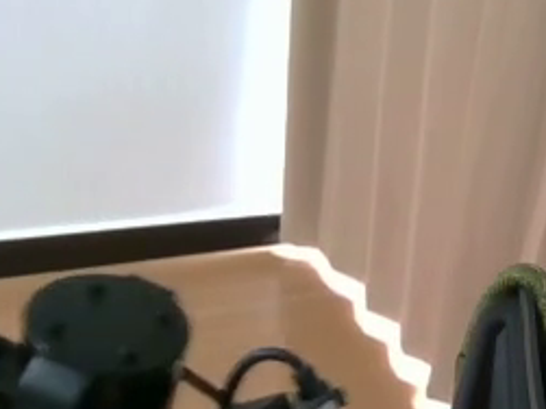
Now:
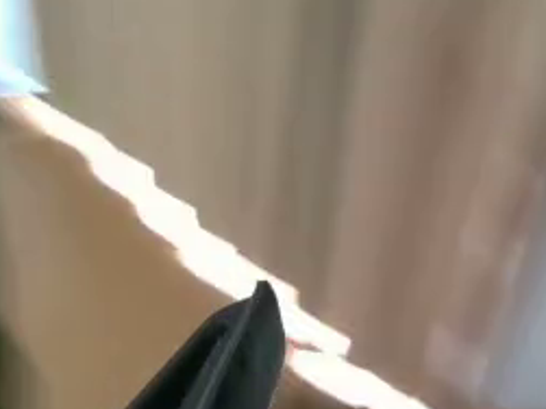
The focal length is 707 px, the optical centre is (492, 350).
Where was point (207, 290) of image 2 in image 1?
out of view
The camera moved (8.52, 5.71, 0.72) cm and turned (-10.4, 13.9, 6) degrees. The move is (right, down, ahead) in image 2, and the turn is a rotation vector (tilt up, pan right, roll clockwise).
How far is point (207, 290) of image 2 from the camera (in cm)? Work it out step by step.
Match in image 1: out of view, so can't triangulate
Depth ≈ 132.1 cm
